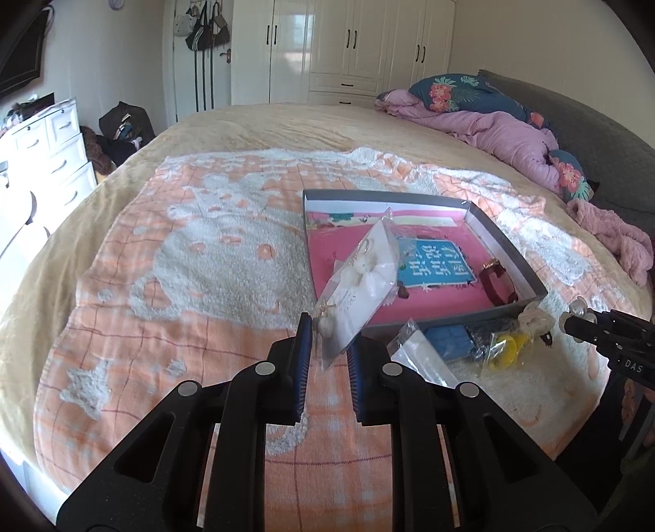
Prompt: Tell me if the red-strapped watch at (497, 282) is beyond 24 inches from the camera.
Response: No.

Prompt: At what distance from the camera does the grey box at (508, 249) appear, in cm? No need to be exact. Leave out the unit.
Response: 32

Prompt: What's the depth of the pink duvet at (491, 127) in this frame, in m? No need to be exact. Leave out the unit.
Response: 0.94

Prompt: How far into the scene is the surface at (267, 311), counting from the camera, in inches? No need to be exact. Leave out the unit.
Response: 9

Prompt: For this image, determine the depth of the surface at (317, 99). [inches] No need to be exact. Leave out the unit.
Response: 88

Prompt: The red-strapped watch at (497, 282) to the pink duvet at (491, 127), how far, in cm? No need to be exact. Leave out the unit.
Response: 113

